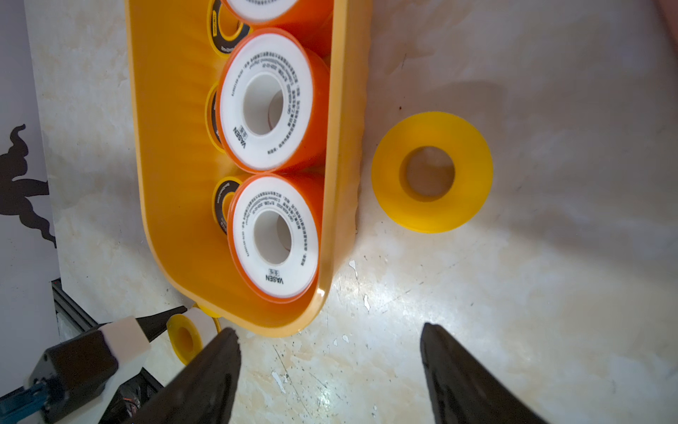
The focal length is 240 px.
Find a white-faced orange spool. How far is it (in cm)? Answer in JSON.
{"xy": [276, 205], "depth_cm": 13.9}
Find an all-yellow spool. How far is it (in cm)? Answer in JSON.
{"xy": [422, 214], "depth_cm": 12.8}
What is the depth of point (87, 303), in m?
0.465
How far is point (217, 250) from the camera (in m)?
0.206
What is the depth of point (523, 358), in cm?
13.7
